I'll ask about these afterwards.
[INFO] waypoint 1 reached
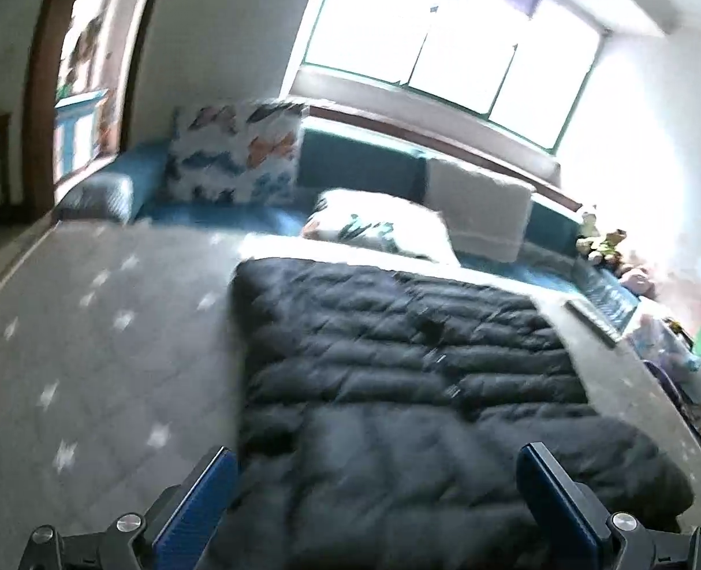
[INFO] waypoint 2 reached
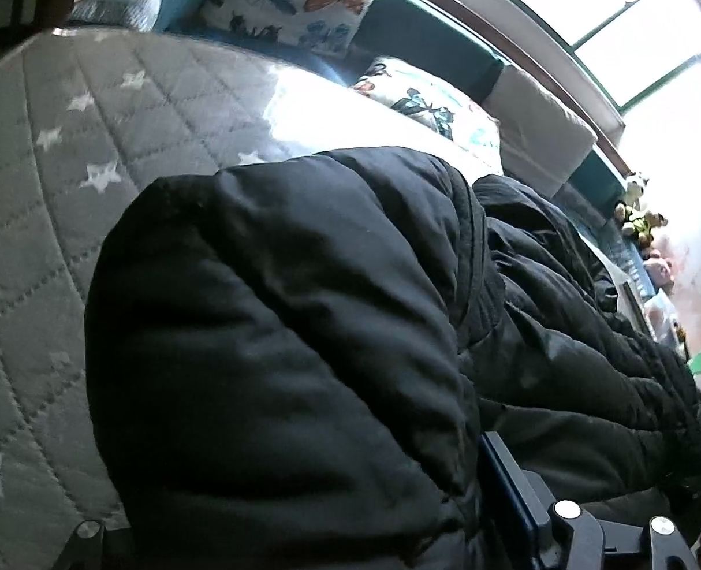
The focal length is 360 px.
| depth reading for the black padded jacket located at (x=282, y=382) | 0.07 m |
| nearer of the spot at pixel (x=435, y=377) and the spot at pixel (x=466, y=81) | The spot at pixel (x=435, y=377) |
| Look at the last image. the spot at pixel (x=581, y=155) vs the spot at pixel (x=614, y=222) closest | The spot at pixel (x=581, y=155) |
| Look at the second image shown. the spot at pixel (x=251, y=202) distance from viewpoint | 0.08 m |
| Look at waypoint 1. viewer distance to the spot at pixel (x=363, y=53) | 2.32 m |
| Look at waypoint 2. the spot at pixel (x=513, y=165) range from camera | 1.77 m |
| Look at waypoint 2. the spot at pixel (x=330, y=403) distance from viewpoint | 0.07 m |
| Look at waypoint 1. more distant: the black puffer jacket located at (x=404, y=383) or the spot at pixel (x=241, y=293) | The spot at pixel (x=241, y=293) |
